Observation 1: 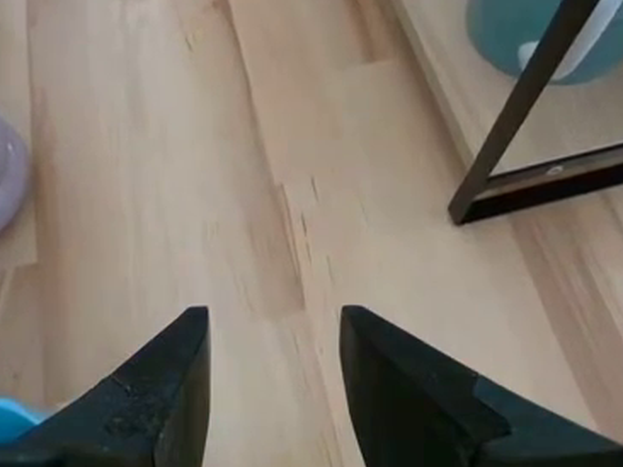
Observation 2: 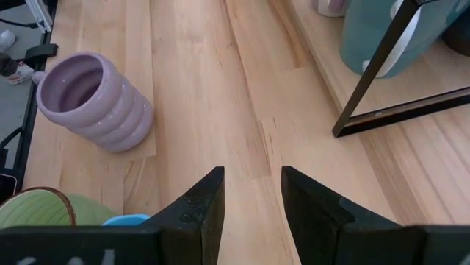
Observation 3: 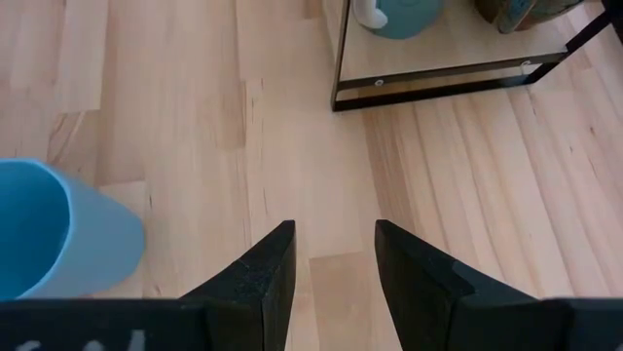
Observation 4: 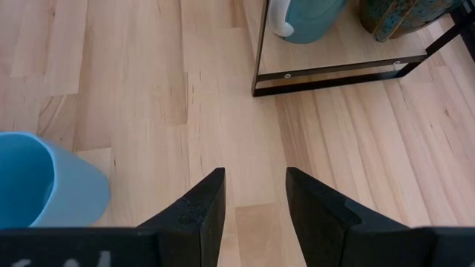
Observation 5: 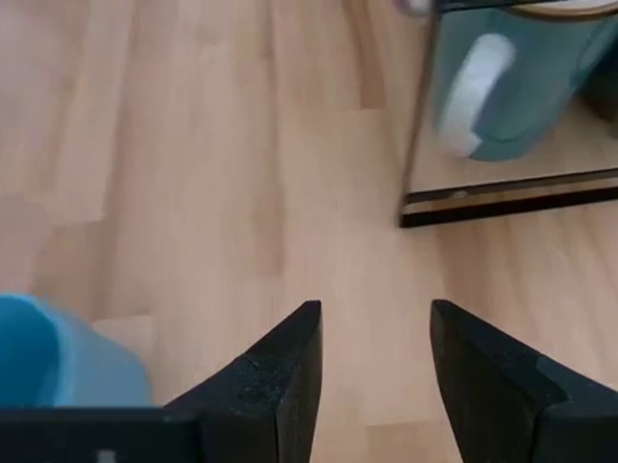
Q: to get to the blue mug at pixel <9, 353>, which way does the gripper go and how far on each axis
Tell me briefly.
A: The blue mug at pixel <9, 353> is 200mm left, 89mm down and 110mm forward.
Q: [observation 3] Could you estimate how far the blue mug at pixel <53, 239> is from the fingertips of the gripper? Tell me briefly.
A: The fingertips are 266mm from the blue mug at pixel <53, 239>.
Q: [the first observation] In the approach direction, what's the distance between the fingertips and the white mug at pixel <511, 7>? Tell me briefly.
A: I'd say 161mm.
